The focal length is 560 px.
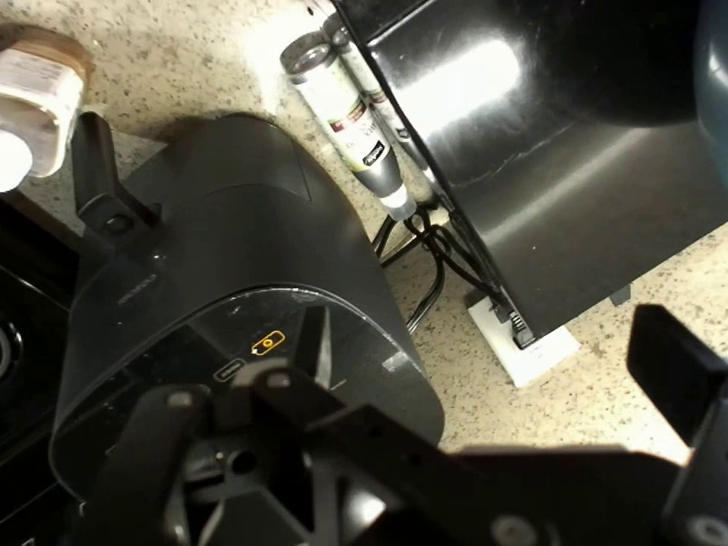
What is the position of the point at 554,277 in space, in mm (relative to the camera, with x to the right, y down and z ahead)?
(147, 4, 423)

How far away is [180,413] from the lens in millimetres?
104

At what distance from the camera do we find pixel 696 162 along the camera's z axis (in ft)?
1.292

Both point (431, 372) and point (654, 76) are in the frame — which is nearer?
point (654, 76)

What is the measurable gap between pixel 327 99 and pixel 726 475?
1.655ft

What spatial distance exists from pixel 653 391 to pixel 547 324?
0.315 meters

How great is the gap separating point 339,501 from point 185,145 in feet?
1.582

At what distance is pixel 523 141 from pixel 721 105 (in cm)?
11.1

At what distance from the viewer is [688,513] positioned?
2.80 inches

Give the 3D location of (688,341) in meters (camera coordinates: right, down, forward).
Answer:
(0.079, 0.017, 0.133)

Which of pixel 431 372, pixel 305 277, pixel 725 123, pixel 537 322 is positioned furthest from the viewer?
pixel 431 372

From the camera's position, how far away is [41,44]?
0.470 m

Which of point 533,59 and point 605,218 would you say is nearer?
point 533,59

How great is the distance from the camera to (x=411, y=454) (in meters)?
0.087

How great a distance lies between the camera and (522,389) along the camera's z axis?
0.508 meters

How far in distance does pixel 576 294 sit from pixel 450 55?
0.230m

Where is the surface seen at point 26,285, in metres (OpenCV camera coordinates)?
(-0.318, 0.012, 0.536)

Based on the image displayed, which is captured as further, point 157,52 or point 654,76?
point 157,52

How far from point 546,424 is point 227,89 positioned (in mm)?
436

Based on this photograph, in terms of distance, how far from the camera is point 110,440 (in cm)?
36.8

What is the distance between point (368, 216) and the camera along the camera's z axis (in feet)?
2.229

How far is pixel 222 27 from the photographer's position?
0.519 m

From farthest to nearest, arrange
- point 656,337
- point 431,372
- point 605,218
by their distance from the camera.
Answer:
point 431,372
point 605,218
point 656,337
